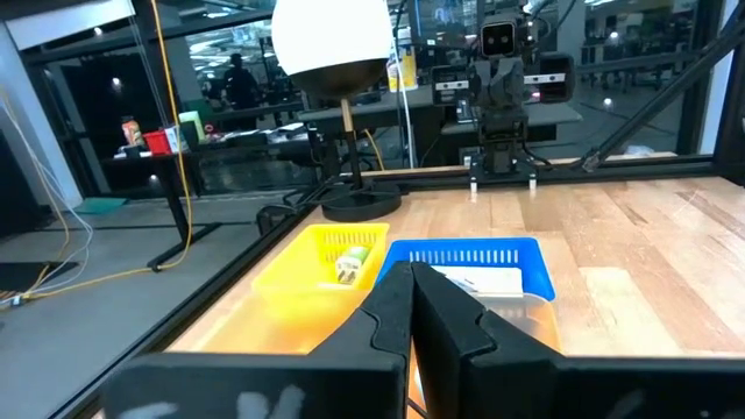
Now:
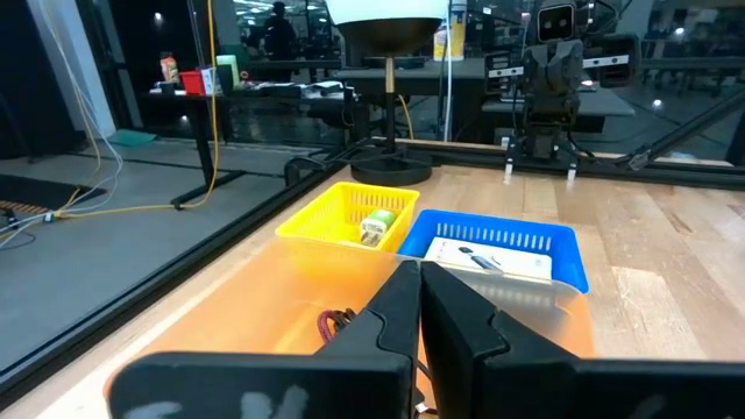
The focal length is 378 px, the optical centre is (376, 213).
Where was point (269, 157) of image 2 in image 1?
[244, 205]
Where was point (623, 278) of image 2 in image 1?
[591, 278]
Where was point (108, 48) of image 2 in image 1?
[67, 119]
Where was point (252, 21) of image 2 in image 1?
[211, 74]
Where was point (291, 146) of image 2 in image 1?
[265, 190]
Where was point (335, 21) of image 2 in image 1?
[287, 72]
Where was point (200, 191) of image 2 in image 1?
[177, 249]
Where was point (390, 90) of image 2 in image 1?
[349, 128]
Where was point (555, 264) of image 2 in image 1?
[525, 275]
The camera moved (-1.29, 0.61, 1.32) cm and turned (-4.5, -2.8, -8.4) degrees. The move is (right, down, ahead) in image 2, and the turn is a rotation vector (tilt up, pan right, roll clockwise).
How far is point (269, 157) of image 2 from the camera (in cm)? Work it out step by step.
Same point in image 1: (244, 205)
Lens distortion: small
Corrected for the turn = (244, 205) rotated by (4.5, 2.8, 8.4) degrees = (268, 158)
Shift in x = 268 - 269 = -1 px, too small to triangulate
Depth by eye ≈ 386.2 cm
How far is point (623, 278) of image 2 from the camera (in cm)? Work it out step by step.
Same point in image 1: (591, 278)
Lens distortion: small
Corrected for the turn = (591, 278) rotated by (4.5, 2.8, 8.4) degrees = (603, 282)
Shift in x = 603 - 623 = -20 px
Pixels from centre = 603 - 376 = 227 px
Depth = (focal length × move right - pixels from centre × move ahead) / shift = (378 × (-1.29) - 227 × 1.32) / (-20) = (-487.62 - 299.64) / (-20) = -787.26 / (-20) = 39.4 cm
